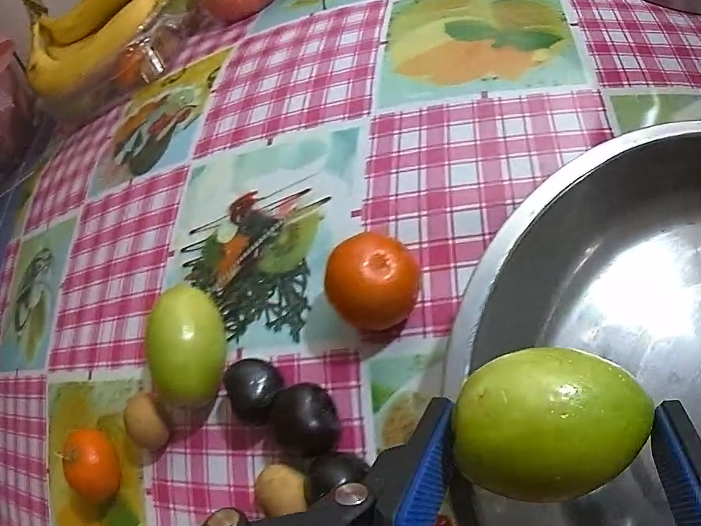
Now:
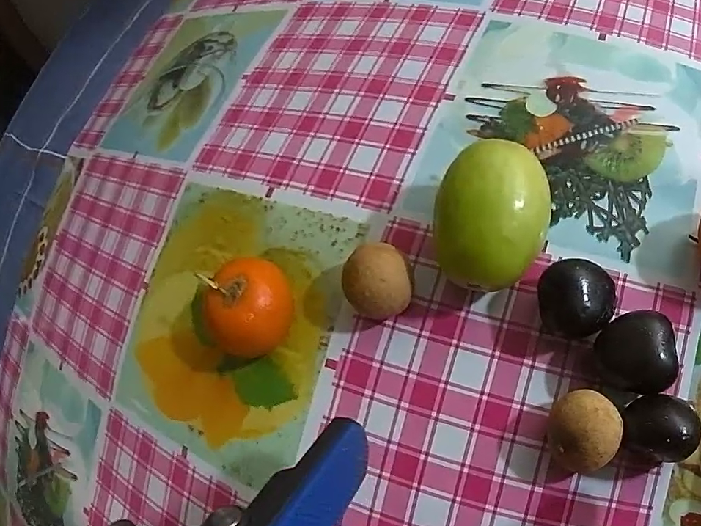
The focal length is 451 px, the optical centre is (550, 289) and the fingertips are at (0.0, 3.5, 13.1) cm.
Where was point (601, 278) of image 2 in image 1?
[264, 368]
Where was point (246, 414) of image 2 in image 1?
out of view
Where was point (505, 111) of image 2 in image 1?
[205, 248]
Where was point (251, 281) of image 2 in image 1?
[81, 446]
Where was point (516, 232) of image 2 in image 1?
[186, 357]
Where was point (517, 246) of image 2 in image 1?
[189, 368]
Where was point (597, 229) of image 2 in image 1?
[273, 323]
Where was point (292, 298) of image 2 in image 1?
[115, 450]
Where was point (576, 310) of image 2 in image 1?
[240, 404]
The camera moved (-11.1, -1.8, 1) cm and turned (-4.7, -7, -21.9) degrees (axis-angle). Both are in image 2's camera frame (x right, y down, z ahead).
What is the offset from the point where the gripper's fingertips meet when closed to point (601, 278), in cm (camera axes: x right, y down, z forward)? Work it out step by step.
Same point in image 1: (264, 368)
Lens distortion: too large to triangulate
Estimated depth ≈ 14.7 cm
Right of the camera = (x - centre x) × depth / focal length = (601 - 550) × 14.7 / 451 = 1.7 cm
Down from the camera = (y - centre y) × depth / focal length = (278 - 289) × 14.7 / 451 = -0.4 cm
Offset = (right, down, depth) - fingertips = (1.7, -0.4, 14.7) - (0.0, 3.5, 13.1) = (1.7, -3.9, 1.6) cm
Between the fingers? no
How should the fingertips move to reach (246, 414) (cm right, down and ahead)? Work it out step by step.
Same point in image 1: out of view, so can't triangulate
Estimated depth ≈ 14.0 cm
Right of the camera ≈ -11.7 cm
Down from the camera ≈ 4.8 cm
Offset = (right, down, depth) - fingertips = (-11.7, 4.8, 14.0) - (0.0, 3.5, 13.1) = (-11.7, 1.3, 0.9) cm
Between the fingers? no
